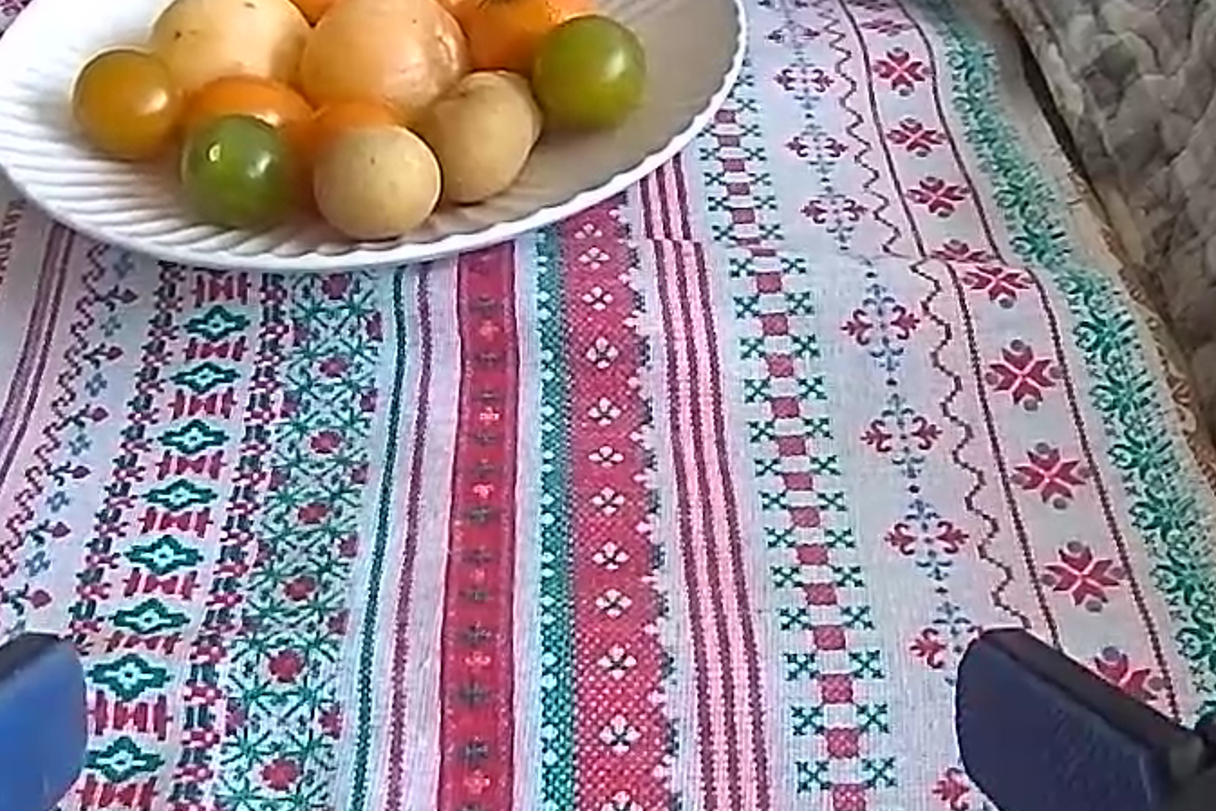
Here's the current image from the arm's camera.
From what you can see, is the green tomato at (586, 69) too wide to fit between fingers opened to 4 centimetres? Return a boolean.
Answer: false
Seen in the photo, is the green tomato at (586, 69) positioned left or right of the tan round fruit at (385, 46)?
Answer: right
